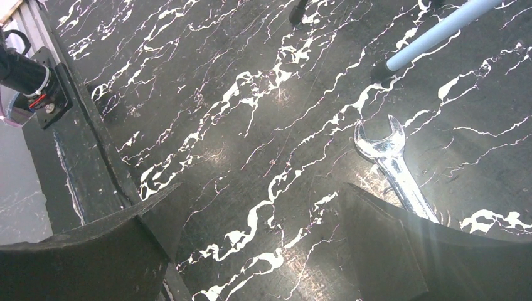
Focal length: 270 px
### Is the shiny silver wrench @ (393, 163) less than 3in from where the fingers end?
no

